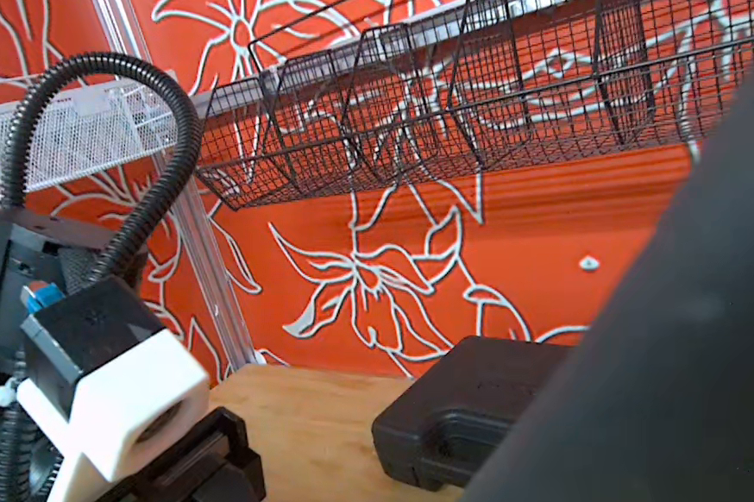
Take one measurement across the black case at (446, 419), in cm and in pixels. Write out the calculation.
Real size ≈ 18.7 cm
Edges: (398, 480), (510, 340)
Apparent size = √((510 − 398)² + (480 − 340)²) = 179 px
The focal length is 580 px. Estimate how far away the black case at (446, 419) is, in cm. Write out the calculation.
Depth = focal length × real size / apparent size = 580 × 18.7 / 179 = 60.6 cm
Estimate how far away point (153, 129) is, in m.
0.74
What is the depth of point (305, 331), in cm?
91.5
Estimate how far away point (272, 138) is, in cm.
78.2
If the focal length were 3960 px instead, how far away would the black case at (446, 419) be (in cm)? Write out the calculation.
Depth = focal length × real size / apparent size = 3960 × 18.7 / 179 = 413.7 cm
